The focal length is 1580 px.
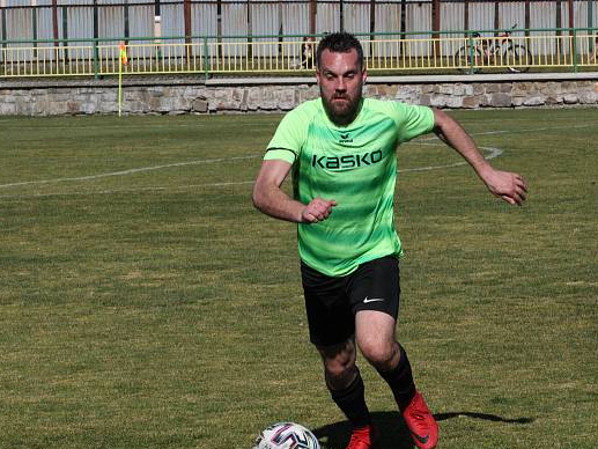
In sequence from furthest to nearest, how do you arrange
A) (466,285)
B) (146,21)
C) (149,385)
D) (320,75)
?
(146,21), (466,285), (149,385), (320,75)

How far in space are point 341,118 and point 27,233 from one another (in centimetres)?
1018

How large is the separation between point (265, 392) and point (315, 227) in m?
1.99

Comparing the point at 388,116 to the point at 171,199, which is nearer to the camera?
the point at 388,116

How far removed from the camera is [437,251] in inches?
592

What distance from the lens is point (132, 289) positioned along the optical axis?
43.3 ft

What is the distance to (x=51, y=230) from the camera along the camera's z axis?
56.1ft

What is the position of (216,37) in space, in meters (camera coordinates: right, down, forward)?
(-2.05, -4.66, 39.59)

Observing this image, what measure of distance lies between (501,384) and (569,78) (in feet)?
97.1

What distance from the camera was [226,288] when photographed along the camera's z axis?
13.2 metres

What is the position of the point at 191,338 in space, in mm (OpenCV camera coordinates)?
(-748, 793, 11008)

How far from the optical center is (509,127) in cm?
3111

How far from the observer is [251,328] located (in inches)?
448

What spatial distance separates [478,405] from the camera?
342 inches

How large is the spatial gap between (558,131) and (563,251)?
15.1m

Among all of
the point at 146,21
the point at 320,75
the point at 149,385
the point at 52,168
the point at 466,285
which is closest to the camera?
the point at 320,75

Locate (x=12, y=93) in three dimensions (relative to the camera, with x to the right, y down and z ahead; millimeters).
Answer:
(-7143, -3269, 39533)

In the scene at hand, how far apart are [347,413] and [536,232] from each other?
872cm

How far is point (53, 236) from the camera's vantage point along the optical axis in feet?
54.7

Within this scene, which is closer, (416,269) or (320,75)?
(320,75)

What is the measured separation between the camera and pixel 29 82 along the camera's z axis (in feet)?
130

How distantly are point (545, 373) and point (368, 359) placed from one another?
8.24ft

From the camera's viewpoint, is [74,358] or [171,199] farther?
[171,199]
